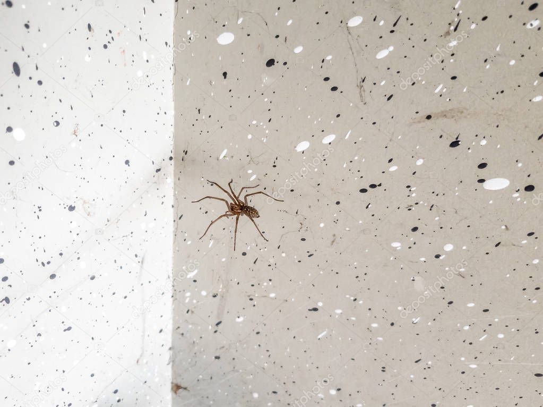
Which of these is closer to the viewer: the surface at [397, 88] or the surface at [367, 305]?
The surface at [397, 88].
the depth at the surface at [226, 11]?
10.6 inches.
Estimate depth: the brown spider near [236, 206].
11.6 inches.
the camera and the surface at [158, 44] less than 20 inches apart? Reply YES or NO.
YES.
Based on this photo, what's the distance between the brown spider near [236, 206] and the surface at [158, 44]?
4.5 inches.
